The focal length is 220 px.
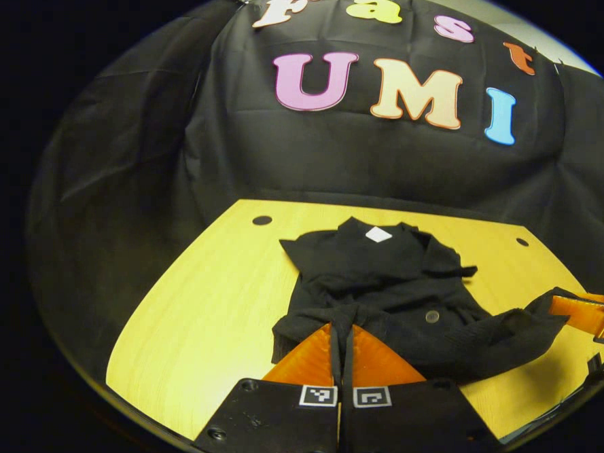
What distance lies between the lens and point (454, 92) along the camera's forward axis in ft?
1.618

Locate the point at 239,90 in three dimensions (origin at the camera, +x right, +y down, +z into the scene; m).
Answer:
(-0.283, -0.603, 0.670)

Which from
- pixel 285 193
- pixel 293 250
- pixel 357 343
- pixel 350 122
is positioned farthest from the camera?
pixel 285 193

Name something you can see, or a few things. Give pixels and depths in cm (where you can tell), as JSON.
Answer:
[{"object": "garment", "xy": [387, 295], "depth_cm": 26.1}, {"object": "collar", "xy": [380, 235]}]

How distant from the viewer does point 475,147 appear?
0.574 metres

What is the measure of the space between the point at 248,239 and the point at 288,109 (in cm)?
56.3

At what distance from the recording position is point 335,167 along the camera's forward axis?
753 mm

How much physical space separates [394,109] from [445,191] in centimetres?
41.0

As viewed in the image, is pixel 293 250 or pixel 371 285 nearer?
pixel 371 285

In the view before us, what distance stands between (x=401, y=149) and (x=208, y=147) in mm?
747

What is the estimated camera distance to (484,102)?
0.465 m

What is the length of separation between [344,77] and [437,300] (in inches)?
31.66

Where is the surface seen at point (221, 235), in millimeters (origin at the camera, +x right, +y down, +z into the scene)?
(-186, 21, 474)

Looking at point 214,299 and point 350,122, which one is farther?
point 350,122

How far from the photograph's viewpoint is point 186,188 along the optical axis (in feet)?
2.636

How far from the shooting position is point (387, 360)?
81 mm

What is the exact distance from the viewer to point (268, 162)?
79.2 centimetres

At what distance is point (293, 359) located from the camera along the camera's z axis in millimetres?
89
